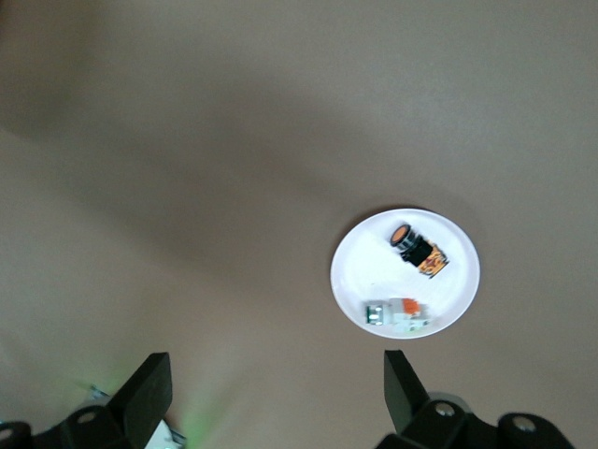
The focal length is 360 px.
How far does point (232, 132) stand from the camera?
45.2 centimetres

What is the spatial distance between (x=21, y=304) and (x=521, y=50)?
31.25 inches

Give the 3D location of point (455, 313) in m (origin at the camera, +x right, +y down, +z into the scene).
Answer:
(0.205, 0.116, 0.477)

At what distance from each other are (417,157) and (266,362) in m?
0.373

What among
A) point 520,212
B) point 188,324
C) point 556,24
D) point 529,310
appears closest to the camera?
point 556,24

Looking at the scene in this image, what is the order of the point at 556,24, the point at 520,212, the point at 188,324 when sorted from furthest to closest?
the point at 188,324 → the point at 520,212 → the point at 556,24

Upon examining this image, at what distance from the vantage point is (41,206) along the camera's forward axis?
20.66 inches

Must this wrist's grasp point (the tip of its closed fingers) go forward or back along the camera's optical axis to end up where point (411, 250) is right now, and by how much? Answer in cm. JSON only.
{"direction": "forward", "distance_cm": 28.0}

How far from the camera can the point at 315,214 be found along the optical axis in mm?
472

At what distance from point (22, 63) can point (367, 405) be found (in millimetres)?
678

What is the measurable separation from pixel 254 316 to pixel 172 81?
33.7 cm

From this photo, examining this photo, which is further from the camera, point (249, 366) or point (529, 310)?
point (249, 366)

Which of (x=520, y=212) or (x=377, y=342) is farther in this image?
(x=377, y=342)

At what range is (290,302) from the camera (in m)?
0.520

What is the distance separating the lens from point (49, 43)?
0.447 m

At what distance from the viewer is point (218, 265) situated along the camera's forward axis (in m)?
0.516

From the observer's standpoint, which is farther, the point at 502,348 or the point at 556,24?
the point at 502,348

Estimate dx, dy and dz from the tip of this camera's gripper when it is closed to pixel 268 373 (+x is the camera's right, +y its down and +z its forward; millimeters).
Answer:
(-40, 172, 403)

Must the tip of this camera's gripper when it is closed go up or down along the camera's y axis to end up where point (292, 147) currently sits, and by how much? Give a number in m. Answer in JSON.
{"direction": "up", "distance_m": 0.157}

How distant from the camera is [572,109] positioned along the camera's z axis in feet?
1.290

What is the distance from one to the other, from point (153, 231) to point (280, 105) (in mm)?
253

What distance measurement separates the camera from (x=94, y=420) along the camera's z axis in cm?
10.2

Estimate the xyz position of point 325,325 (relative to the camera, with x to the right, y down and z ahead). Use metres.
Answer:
(0.035, 0.143, 0.524)

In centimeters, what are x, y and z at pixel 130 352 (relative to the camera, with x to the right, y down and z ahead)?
(-28.2, 20.8, 59.2)

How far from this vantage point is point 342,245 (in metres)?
0.469

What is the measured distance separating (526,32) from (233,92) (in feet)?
1.073

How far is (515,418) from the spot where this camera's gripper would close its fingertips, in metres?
0.096
